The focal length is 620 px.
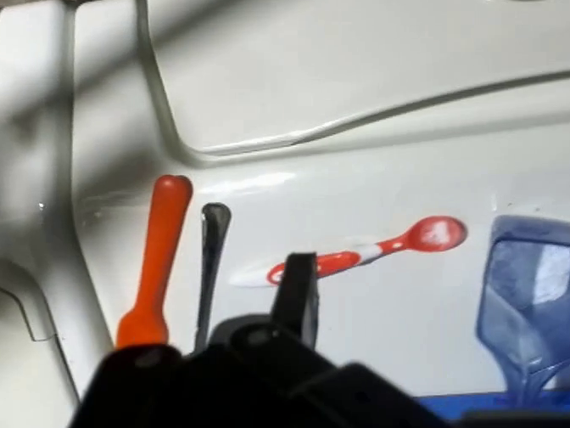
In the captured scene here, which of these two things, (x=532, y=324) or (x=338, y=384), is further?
(x=532, y=324)

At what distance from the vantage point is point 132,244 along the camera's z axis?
0.473 m

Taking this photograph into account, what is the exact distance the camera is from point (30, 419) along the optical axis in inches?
21.00

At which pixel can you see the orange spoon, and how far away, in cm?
(159, 253), 45.8 cm

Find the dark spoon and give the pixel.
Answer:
(212, 253)

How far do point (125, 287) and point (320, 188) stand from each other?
0.173m

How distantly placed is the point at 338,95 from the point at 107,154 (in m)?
0.177

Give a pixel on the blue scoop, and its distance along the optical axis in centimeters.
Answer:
(544, 295), 36.1 centimeters

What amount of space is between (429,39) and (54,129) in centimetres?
28.2

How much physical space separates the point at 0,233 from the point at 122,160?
110mm

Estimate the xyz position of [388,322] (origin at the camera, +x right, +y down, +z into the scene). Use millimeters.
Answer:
(73, 76, 433)

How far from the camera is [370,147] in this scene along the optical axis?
0.403 meters

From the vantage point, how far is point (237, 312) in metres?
0.466

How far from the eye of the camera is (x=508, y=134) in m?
0.376

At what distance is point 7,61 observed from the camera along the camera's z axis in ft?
1.669

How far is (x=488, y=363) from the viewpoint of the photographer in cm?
42.1

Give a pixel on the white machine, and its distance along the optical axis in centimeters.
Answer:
(366, 182), 40.5 centimeters

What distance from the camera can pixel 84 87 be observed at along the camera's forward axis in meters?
0.484

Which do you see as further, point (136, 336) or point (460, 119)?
point (136, 336)

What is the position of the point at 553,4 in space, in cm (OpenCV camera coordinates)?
(16.9, -13.2, 37.1)

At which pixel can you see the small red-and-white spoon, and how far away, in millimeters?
(343, 259), 417 millimeters

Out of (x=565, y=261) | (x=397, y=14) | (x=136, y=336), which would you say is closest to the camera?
(x=565, y=261)
